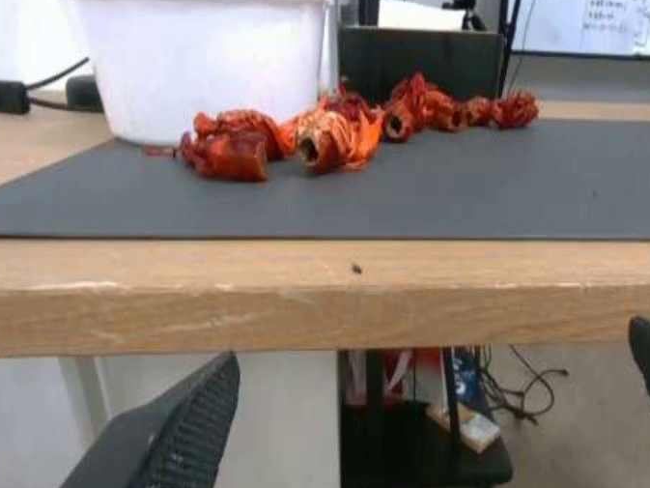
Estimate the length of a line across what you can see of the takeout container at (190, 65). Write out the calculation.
Actual size ≈ 18.2 cm
Edges: (90, 58), (318, 75)
Size in the image = √((318 − 90)² + (75 − 58)²) = 229 px
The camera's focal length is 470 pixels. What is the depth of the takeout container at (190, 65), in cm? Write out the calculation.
Distance = focal length × actual size / size in the image = 470 × 18.2 / 229 = 37.4 cm
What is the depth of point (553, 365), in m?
1.732
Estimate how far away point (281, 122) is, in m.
0.401
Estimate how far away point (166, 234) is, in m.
0.225
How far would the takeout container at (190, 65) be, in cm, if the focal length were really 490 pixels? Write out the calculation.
Distance = focal length × actual size / size in the image = 490 × 18.2 / 229 = 38.9 cm
